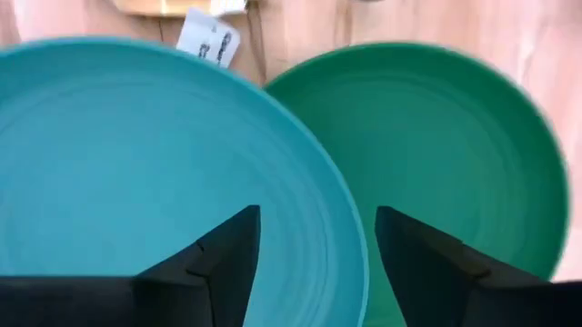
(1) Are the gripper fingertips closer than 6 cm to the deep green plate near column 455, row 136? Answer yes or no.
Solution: no
